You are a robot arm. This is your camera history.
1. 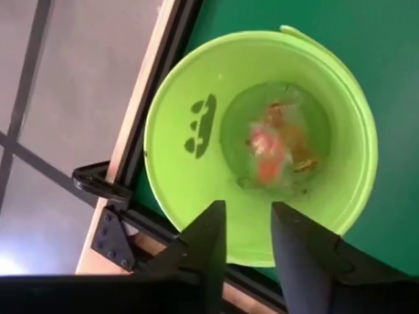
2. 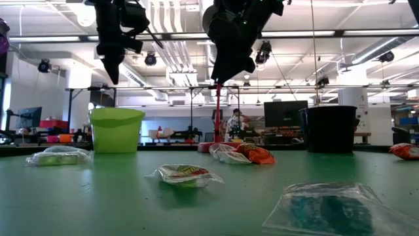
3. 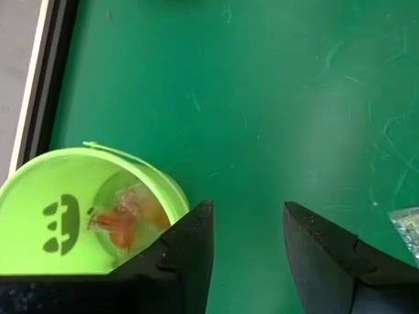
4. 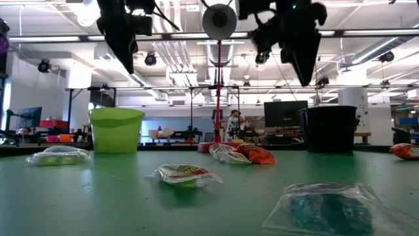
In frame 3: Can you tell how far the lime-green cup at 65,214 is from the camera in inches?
11.2 inches

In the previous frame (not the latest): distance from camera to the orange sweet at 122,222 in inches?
11.7 inches

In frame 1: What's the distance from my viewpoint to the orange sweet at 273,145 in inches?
10.6 inches

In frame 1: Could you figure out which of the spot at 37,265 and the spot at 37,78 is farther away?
the spot at 37,265

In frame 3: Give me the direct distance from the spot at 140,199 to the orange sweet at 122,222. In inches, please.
1.2 inches

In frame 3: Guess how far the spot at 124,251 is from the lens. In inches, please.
12.0 inches

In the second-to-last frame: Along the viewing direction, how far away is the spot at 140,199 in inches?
11.5 inches

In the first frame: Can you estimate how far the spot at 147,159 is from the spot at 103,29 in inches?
49.6 inches

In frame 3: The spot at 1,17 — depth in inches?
49.1 inches

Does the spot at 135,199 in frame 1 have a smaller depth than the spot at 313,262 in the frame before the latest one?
nope

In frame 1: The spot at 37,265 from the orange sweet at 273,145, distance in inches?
72.6 inches

